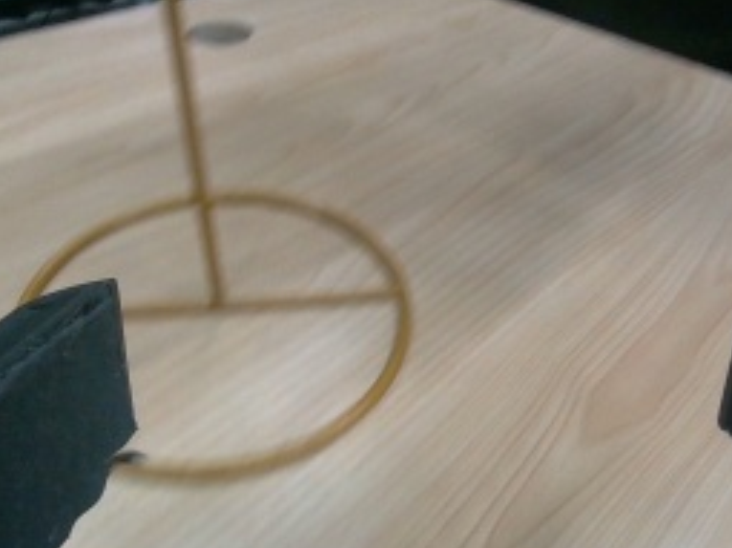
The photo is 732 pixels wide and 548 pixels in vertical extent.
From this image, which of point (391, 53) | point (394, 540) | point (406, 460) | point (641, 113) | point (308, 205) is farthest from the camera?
point (391, 53)

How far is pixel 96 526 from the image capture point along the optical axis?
0.188m

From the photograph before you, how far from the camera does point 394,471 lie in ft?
0.678

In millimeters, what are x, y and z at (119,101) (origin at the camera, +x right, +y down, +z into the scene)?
(-155, -108, 393)

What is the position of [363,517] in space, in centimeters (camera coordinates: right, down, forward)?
(-0.1, 7.7, 19.4)

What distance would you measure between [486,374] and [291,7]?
41.2 cm

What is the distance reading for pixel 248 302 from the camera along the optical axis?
26.3 centimetres

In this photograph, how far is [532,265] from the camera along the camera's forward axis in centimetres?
29.2

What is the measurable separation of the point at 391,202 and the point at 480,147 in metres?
0.082

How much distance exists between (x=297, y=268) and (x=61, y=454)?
211 millimetres

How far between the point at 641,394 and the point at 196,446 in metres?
0.165

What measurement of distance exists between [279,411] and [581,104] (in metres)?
0.315

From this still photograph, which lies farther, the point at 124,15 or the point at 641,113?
the point at 124,15

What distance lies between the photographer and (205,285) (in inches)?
10.64

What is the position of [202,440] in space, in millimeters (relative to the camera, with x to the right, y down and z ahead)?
(-56, 57, 212)

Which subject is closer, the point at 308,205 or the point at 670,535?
the point at 670,535

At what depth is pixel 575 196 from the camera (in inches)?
13.27

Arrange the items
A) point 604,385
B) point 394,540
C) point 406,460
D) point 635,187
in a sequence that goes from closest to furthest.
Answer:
point 394,540 < point 406,460 < point 604,385 < point 635,187

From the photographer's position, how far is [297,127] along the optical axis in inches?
14.93

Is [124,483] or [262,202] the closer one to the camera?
[124,483]

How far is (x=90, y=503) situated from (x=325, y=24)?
48.9 cm

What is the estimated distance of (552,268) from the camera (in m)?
0.290

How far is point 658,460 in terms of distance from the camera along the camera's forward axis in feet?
0.703
